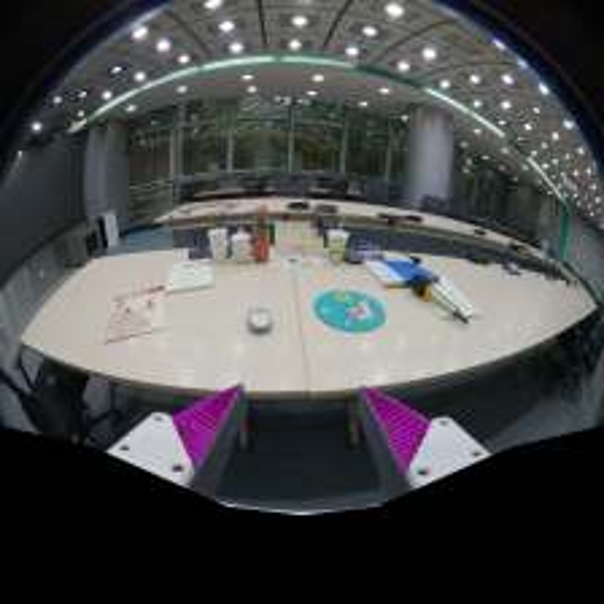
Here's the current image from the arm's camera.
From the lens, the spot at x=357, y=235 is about 336.9 centimetres away.
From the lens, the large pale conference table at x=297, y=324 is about 63.1 centimetres away.
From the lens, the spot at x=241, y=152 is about 452.8 centimetres away.
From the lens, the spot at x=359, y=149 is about 490.8 centimetres away.
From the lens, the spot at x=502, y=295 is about 89.2 centimetres away.
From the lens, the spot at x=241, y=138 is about 434.0 centimetres away.
